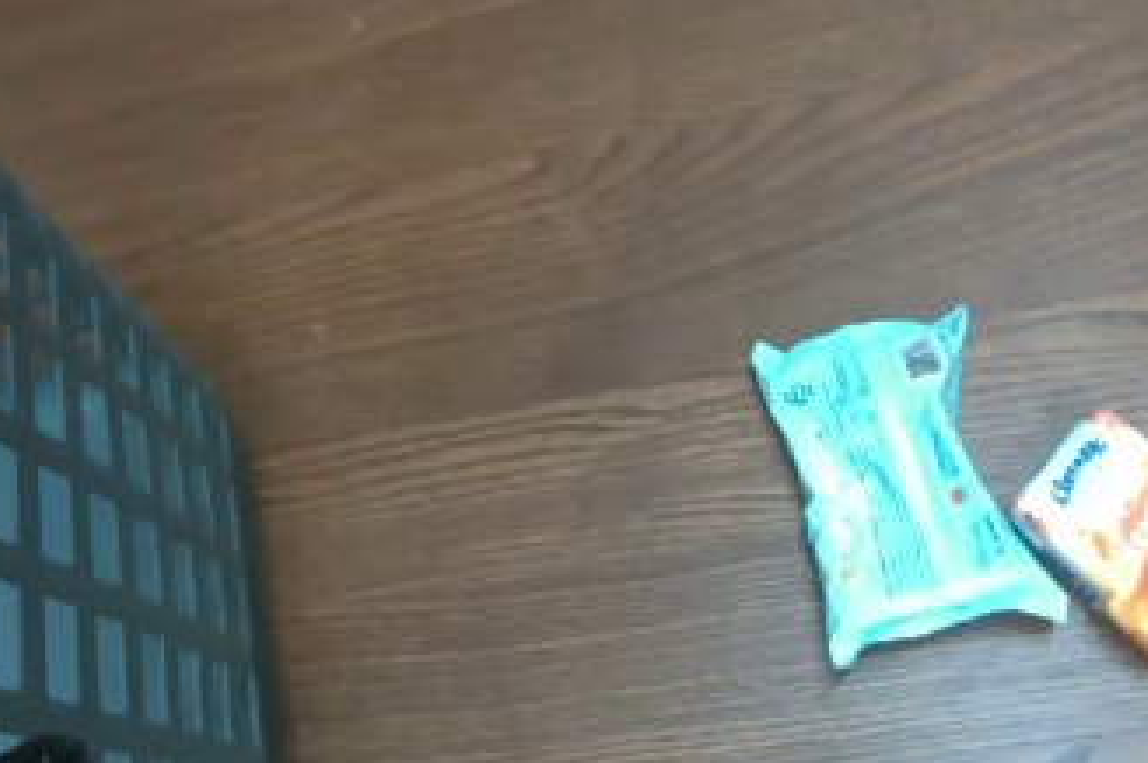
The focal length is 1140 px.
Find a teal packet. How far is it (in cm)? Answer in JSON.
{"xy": [929, 565], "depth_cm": 39.2}
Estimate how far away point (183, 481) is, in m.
0.380
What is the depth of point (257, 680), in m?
0.401
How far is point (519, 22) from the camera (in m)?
0.543
